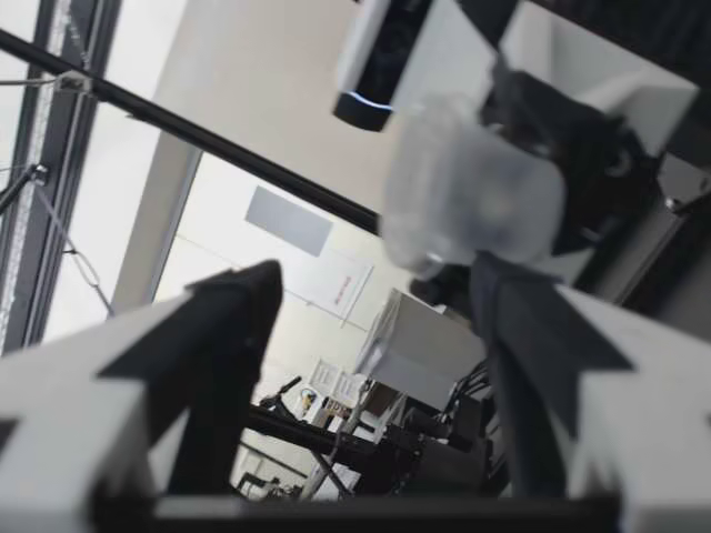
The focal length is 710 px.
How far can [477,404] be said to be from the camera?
94.4 centimetres

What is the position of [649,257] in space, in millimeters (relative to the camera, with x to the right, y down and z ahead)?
(261, -17, 622)

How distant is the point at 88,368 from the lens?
73mm

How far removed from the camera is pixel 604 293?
0.752 meters

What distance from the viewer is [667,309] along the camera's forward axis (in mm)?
584

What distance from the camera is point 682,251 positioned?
0.598 metres

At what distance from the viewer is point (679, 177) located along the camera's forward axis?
63.7 cm

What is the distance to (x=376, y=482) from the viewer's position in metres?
0.796

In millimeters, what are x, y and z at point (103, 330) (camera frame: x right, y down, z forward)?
(-29, 6, 83)

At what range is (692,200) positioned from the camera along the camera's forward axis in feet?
1.908
